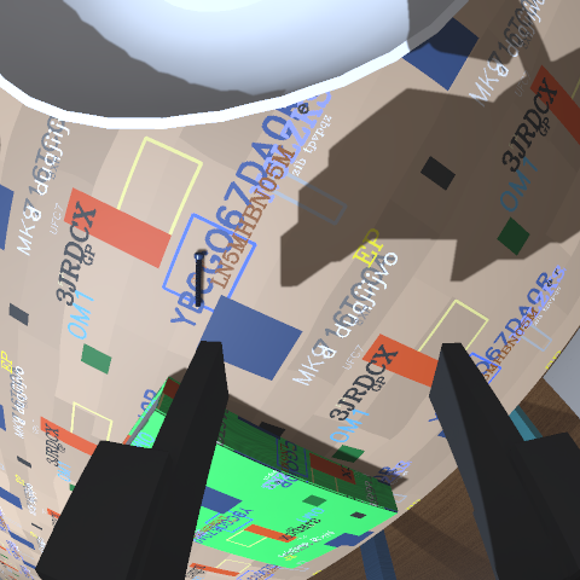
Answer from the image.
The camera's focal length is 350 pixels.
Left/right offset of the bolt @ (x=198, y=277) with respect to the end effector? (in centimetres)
5.9 cm left
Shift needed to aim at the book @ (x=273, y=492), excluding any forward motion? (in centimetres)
3.0 cm left / 12.0 cm down
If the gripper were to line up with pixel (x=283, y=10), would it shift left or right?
left
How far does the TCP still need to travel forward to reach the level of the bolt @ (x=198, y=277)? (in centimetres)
5.2 cm
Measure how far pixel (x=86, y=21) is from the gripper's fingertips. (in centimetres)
17.1 cm
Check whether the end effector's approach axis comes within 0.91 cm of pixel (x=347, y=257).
no
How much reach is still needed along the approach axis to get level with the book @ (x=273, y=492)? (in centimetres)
3.0 cm
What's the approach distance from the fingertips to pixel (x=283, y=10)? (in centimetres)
5.2 cm
